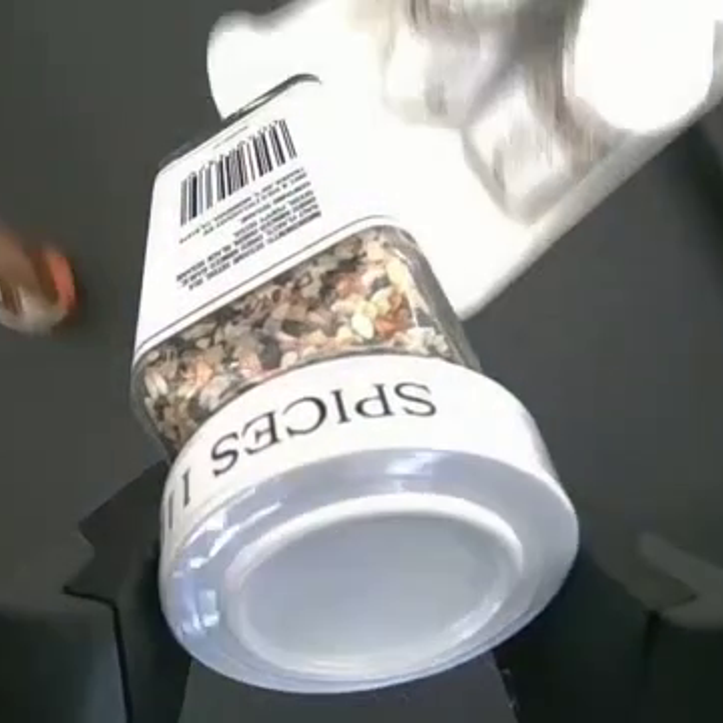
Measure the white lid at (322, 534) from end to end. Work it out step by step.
Physical span ~ 4.2 cm
Edge pixels: (161, 589), (547, 460)
Span in the image = sqrt((547 - 161)**2 + (589 - 460)**2) = 407 px
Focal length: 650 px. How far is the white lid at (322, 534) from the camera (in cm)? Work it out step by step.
Distance from the camera = focal length * physical span / span in the image = 650 * 4.2 / 407 = 6.7 cm
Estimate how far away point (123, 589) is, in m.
0.06
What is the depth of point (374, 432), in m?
0.06
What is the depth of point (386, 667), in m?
0.08
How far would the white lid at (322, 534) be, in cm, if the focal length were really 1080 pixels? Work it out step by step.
Distance from the camera = focal length * physical span / span in the image = 1080 * 4.2 / 407 = 11.1 cm
